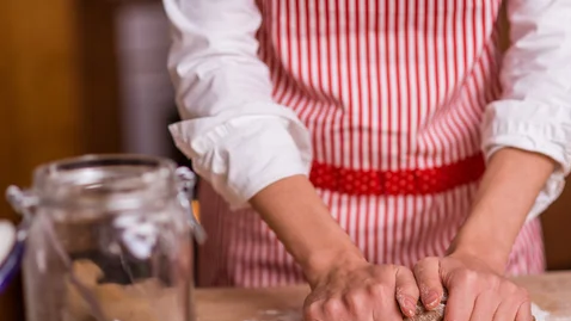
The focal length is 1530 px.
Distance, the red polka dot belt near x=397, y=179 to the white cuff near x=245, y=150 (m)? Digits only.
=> 0.2
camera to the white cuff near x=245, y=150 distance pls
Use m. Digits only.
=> 1.4
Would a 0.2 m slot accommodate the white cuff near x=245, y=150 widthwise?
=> yep
